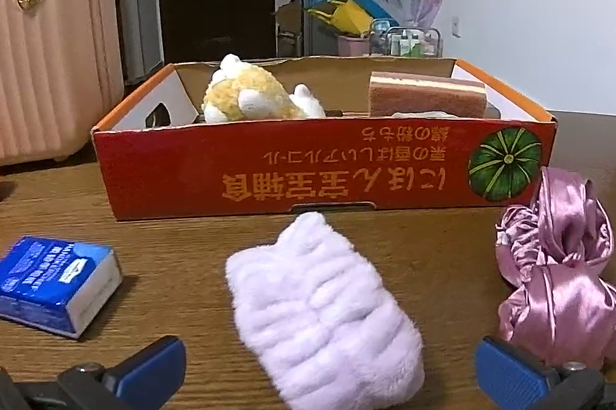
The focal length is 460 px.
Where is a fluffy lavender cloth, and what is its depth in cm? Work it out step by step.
Position in the image: (323, 324)
Endpoints: (263, 367), (384, 283)
Size in the image = √((384 - 263)² + (367 - 283)²) = 147 px
Physical size ≈ 5.4 cm
Distance from the camera = focal length · physical size / size in the image = 460 · 5.4 / 147 = 16.9 cm
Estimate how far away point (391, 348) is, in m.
0.15
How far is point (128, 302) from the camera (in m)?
0.23
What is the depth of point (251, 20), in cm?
421.9
